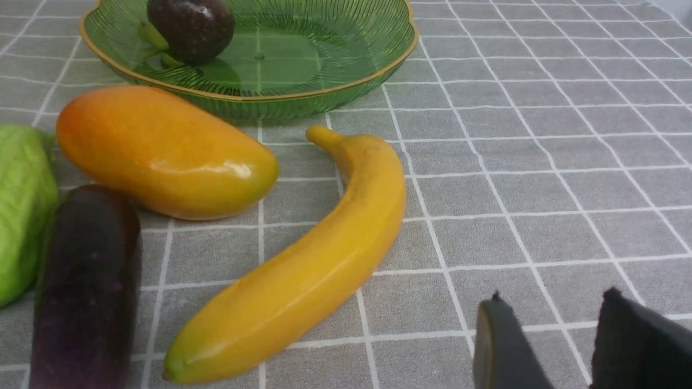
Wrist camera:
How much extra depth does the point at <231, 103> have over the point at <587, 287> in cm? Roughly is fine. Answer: ~6 centimeters.
